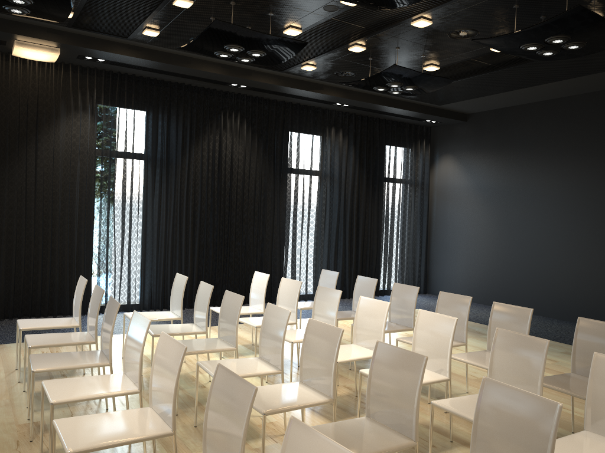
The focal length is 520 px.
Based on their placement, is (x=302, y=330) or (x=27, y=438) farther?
(x=302, y=330)

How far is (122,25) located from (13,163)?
7.81 feet

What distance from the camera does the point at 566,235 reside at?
336 inches

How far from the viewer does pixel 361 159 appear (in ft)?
32.6

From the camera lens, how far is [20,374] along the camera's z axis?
4.52 m

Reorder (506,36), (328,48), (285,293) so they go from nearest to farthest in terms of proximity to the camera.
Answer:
(506,36) < (285,293) < (328,48)

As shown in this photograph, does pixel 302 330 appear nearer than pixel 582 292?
Yes

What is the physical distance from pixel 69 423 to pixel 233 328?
1.77m

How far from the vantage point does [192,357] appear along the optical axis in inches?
216

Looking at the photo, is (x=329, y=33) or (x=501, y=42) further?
(x=329, y=33)

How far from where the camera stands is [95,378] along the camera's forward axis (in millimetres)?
3257

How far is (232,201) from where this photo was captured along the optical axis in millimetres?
8517

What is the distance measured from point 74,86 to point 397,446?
6639 mm

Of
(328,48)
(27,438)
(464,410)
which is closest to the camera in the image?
(464,410)

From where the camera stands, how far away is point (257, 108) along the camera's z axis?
8.63 m

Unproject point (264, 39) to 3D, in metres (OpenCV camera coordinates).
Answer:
(-0.38, -1.90, 5.30)

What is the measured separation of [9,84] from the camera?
22.0 feet

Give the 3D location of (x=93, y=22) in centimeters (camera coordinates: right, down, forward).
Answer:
(-243, -238, 609)

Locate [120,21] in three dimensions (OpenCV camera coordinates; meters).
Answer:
(-2.09, -2.36, 6.01)

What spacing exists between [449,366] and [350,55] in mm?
4600

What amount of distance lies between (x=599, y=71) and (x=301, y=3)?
14.7 feet

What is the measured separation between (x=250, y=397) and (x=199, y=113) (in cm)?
676

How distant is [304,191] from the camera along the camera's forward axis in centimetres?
919
